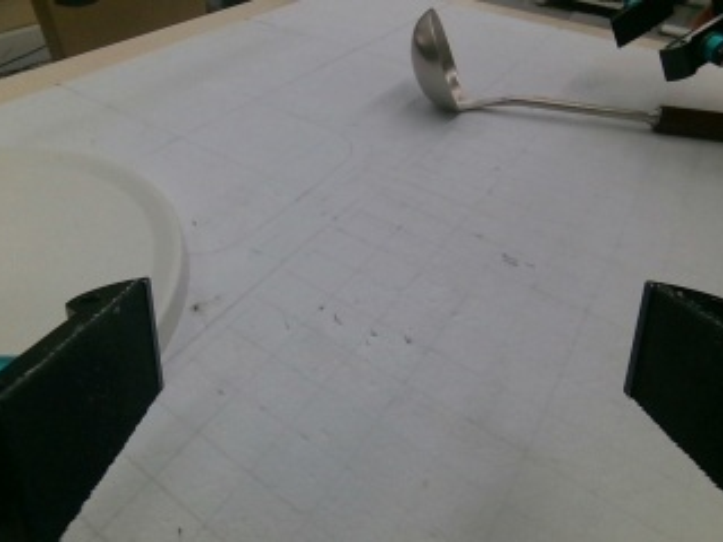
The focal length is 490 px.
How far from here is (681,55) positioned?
11.71 inches

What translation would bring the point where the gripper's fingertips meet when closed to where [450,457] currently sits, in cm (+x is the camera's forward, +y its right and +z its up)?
(5.1, 2.4, -5.5)

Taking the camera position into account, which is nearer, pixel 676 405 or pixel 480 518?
pixel 676 405

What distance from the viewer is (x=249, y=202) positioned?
261 mm

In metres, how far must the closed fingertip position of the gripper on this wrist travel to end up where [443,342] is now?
0.094

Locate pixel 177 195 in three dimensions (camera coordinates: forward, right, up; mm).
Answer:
(261, -99, 41)

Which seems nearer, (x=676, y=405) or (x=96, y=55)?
(x=676, y=405)

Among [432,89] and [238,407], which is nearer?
[238,407]

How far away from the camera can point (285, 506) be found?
5.84 inches

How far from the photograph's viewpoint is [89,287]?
0.194 m

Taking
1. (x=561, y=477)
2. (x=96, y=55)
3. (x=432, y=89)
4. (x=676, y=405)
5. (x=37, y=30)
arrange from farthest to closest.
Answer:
(x=37, y=30) → (x=96, y=55) → (x=432, y=89) → (x=561, y=477) → (x=676, y=405)

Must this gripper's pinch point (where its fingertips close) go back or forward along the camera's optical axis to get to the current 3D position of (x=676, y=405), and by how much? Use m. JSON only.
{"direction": "back", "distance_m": 0.030}

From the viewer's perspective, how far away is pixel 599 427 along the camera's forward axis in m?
0.178

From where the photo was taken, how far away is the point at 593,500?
0.520 ft

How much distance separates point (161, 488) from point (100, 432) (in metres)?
0.092

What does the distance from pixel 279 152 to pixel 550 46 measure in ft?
1.064

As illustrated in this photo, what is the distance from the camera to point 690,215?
0.282 m

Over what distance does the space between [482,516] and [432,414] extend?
3.6cm

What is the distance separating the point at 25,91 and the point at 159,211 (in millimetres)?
222

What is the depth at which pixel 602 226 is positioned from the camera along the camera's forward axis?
10.52 inches

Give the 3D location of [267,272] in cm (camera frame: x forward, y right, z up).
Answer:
(22.3, -4.3, 0.0)

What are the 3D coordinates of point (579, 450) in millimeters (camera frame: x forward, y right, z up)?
(171, 75, -62)

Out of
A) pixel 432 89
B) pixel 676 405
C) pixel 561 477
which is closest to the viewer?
pixel 676 405

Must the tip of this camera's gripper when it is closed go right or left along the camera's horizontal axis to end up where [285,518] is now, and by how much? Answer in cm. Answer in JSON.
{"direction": "left", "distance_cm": 2.8}

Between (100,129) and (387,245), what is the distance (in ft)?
0.673

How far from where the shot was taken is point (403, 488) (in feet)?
0.511

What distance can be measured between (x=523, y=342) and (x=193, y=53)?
1.193ft
